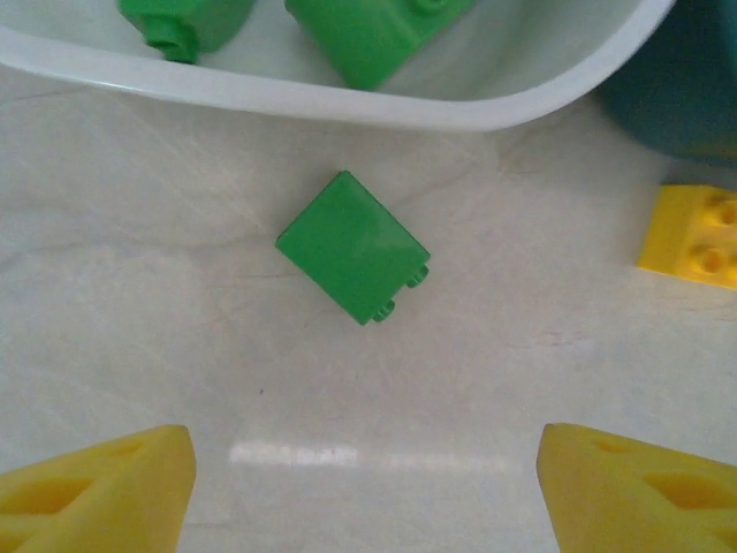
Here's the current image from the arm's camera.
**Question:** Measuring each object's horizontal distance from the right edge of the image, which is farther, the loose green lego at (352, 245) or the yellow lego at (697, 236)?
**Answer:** the loose green lego

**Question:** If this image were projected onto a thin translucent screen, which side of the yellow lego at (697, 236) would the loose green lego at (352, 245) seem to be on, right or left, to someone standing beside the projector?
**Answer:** left

